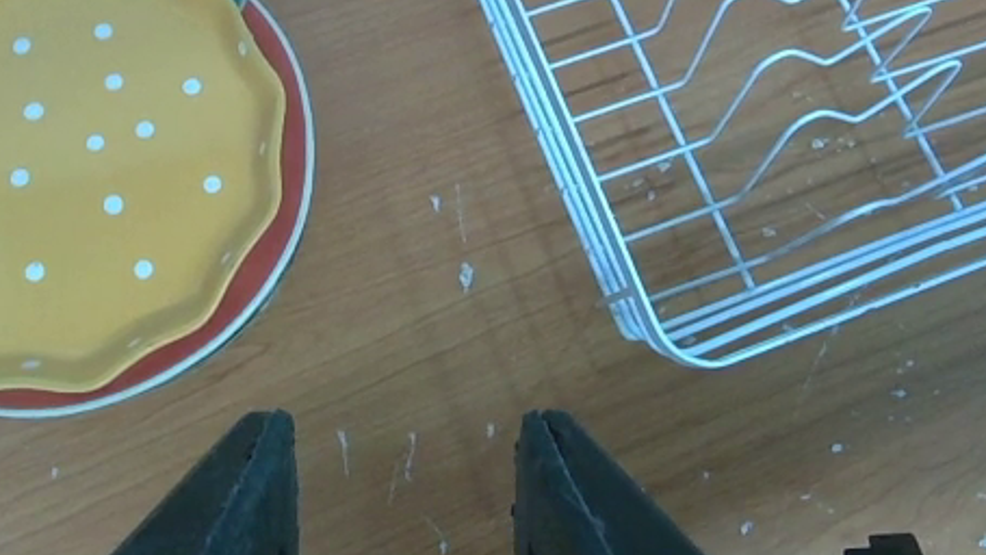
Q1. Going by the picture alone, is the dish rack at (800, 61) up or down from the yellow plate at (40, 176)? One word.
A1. up

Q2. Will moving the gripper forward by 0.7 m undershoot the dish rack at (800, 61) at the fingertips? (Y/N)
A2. N

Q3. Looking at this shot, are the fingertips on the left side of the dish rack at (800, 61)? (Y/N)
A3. Y

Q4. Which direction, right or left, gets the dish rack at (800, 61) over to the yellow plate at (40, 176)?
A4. left

